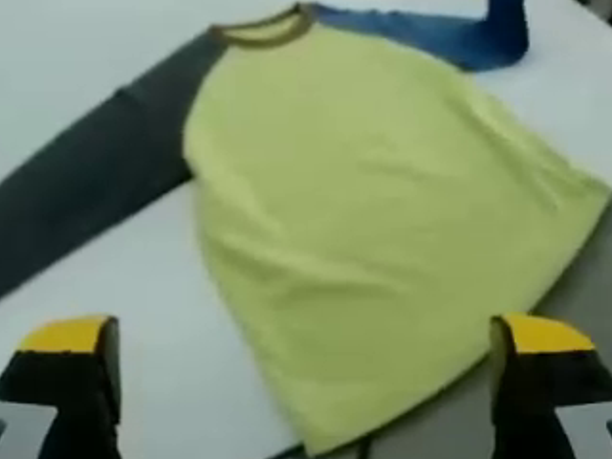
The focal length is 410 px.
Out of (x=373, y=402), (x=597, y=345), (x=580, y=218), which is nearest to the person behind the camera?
(x=373, y=402)

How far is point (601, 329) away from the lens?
0.271m

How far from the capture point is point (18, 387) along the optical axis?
71 millimetres

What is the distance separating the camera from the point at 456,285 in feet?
0.954

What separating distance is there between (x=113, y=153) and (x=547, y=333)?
347mm

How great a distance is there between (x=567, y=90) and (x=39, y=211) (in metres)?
0.622

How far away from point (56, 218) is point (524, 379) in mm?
332

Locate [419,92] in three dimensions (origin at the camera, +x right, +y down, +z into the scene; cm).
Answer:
(12.3, -14.3, 40.5)

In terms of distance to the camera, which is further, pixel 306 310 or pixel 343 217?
pixel 343 217

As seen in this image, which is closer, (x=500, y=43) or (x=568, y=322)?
(x=568, y=322)

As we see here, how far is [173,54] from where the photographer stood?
41.1cm

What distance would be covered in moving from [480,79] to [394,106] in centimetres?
14.0

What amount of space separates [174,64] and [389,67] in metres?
0.242

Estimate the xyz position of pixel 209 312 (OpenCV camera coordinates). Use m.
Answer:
(-0.065, 0.058, 0.269)

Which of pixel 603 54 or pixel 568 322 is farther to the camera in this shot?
pixel 603 54

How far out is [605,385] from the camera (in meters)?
0.072

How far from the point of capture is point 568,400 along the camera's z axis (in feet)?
0.233

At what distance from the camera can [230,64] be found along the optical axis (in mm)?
406

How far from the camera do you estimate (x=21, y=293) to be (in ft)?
0.833

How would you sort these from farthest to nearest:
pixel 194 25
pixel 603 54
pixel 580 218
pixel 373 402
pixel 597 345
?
1. pixel 603 54
2. pixel 194 25
3. pixel 580 218
4. pixel 597 345
5. pixel 373 402

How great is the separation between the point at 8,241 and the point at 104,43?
0.936ft

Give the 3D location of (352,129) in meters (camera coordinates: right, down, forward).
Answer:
(0.044, -0.093, 0.368)

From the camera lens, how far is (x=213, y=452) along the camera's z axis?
0.720ft
